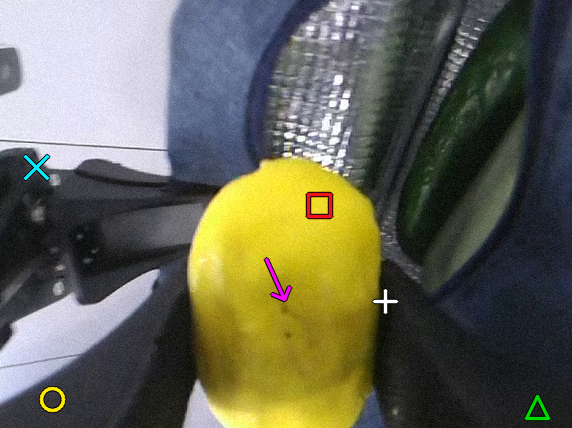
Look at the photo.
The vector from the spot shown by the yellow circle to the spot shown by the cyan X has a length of 15.7 centimeters.
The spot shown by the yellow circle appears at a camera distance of 6.7 centimeters.
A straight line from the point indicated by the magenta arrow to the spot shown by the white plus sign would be 2.2 centimeters long.
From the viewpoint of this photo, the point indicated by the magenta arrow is 9.5 centimeters away.
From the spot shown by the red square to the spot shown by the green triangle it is 5.0 centimeters.
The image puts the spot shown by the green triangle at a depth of 6.4 centimeters.
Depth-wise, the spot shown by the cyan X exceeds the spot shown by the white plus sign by 9.8 centimeters.
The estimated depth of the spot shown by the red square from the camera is 9.8 centimeters.
